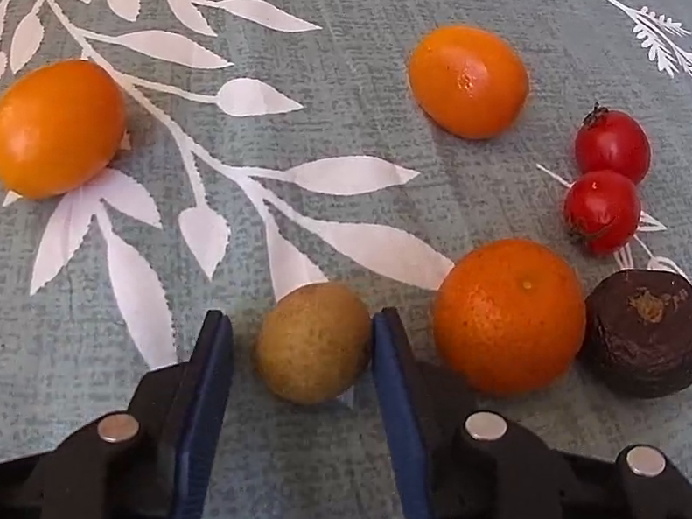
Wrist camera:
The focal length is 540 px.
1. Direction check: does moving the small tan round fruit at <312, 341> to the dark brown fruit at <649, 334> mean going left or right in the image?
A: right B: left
A: right
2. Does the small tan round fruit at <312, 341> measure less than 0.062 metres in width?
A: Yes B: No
A: Yes
